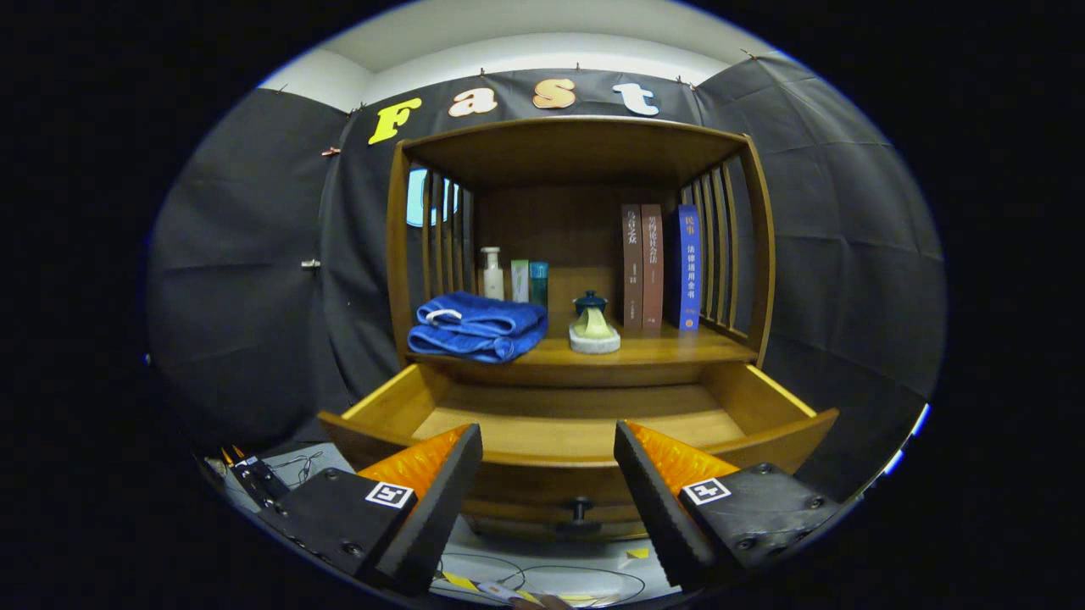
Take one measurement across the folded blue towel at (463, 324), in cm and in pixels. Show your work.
Actual size ≈ 20.2 cm
Edges: (416, 318), (544, 336)
Size in pixels = √((544 − 416)² + (336 − 318)²) = 129 px
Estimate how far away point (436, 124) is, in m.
0.937
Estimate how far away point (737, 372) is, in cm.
33.8
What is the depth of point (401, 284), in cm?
36.9
